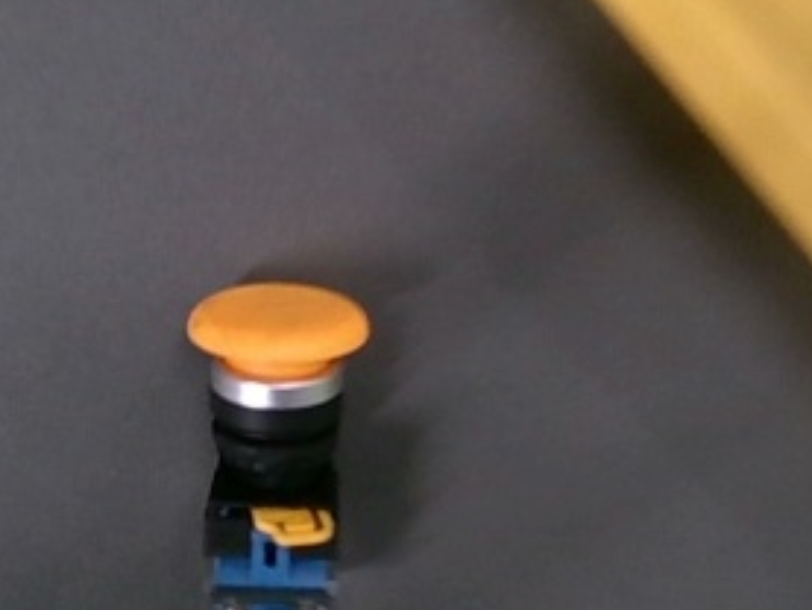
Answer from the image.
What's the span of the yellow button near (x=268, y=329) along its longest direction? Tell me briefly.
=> Roughly 1.5 in at its longest.
